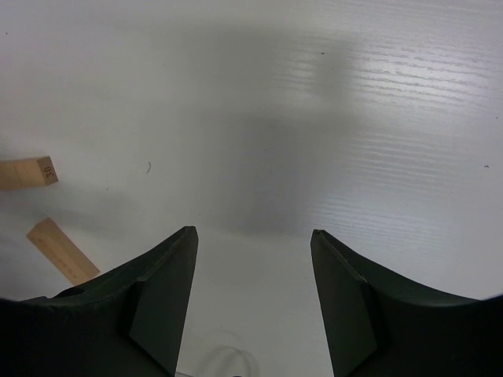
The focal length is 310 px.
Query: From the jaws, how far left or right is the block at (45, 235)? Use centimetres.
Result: Left 20.1 centimetres
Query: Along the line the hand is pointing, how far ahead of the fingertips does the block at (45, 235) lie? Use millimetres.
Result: 84 millimetres
